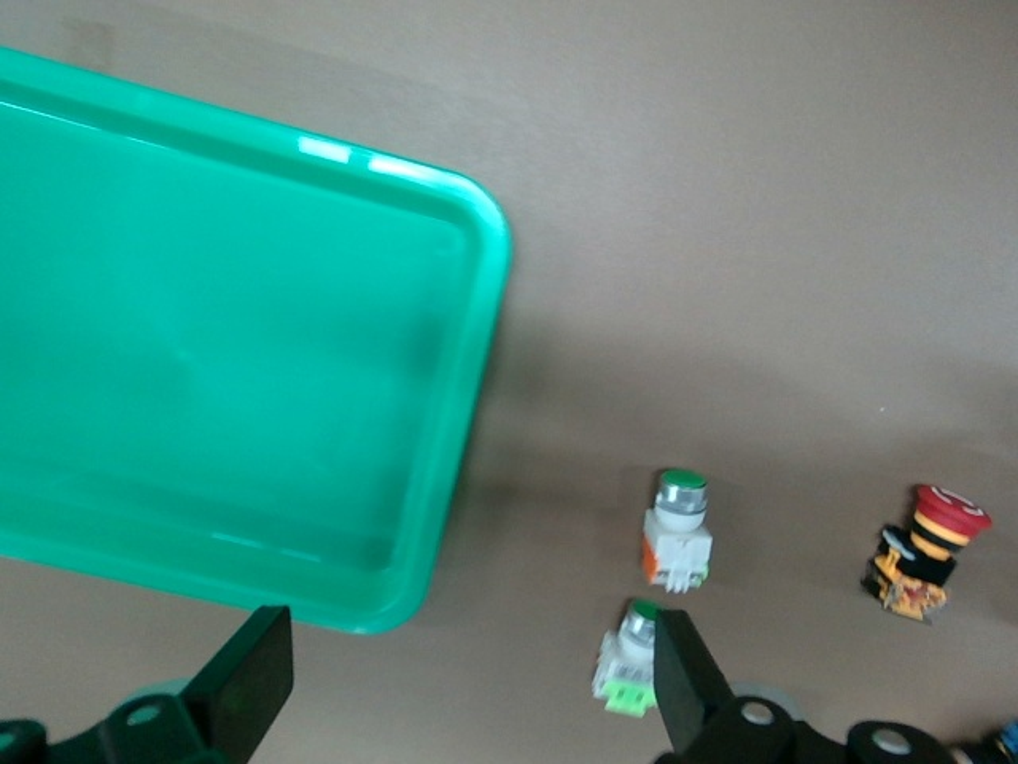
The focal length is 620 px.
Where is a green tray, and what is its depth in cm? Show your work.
Location: (248, 306)
Endpoints: (147, 587), (264, 122)
Span in the image = √((264 - 147)² + (587 - 122)²) = 479 px
True span ≈ 26.7 cm
Depth = focal length × true span / span in the image = 620 × 26.7 / 479 = 34.6 cm
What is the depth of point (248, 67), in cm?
31.0
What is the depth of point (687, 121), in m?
0.316
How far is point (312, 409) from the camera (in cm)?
35.6
